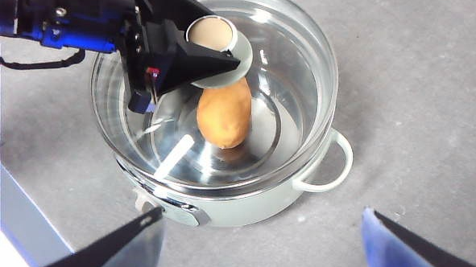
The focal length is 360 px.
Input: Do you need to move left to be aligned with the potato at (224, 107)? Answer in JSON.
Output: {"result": true}
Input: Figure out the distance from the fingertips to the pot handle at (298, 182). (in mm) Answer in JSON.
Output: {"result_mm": 225}
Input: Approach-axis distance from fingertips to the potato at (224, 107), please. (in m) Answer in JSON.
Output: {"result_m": 0.276}
